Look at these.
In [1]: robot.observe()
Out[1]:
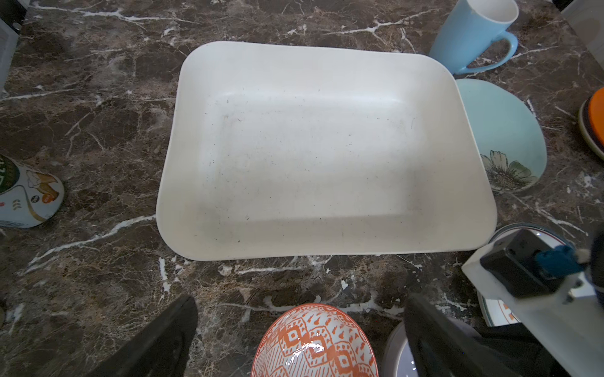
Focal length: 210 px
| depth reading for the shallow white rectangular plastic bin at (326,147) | 32.6cm |
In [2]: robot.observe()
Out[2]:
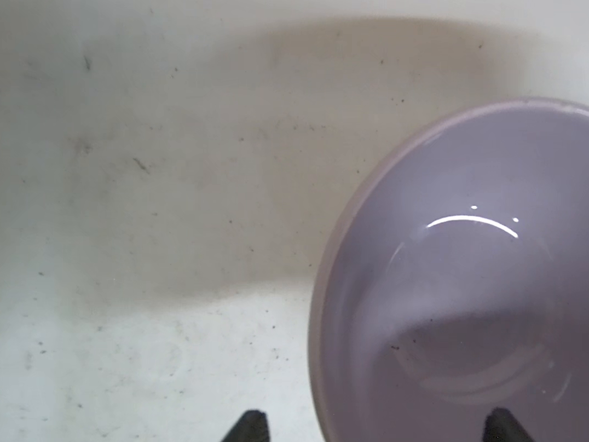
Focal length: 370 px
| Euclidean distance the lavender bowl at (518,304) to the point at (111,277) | 15.3cm |
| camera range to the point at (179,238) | 15.3cm |
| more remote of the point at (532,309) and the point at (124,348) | the point at (124,348) |
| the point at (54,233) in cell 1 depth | 25.7cm |
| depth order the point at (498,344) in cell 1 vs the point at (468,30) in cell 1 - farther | the point at (468,30) in cell 1 |
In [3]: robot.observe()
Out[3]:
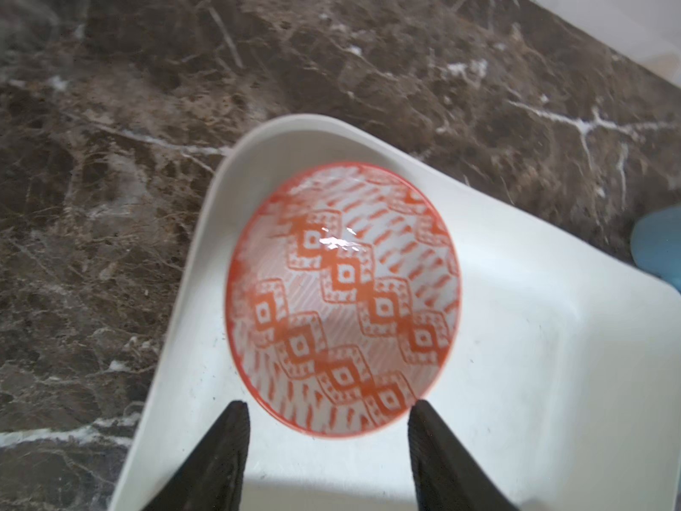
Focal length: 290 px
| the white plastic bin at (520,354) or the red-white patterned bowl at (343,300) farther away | the white plastic bin |
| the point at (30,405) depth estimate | 15.8cm |
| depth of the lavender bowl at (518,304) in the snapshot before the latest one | 12.5cm |
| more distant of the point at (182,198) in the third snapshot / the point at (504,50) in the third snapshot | the point at (504,50) in the third snapshot |
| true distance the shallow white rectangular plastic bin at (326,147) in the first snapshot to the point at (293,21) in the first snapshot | 26.2cm |
